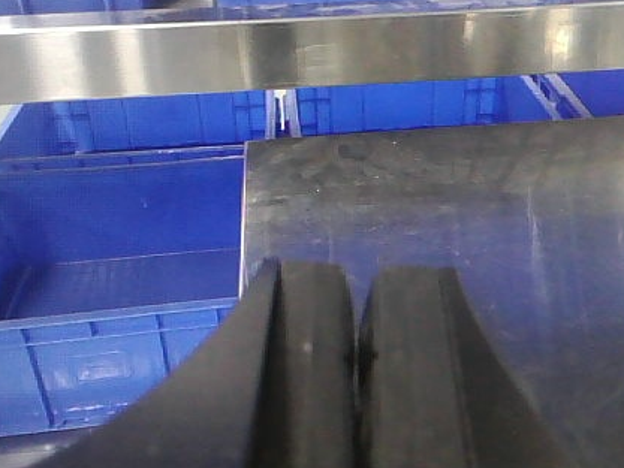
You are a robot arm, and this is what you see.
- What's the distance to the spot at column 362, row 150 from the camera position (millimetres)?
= 586
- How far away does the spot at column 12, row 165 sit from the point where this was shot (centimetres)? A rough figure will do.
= 110
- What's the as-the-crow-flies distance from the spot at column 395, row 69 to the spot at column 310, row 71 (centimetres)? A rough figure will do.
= 7
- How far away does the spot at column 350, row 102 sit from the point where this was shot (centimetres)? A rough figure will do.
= 133
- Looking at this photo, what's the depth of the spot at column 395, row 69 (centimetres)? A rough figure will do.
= 58
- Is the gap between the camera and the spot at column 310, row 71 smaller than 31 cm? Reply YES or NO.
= NO
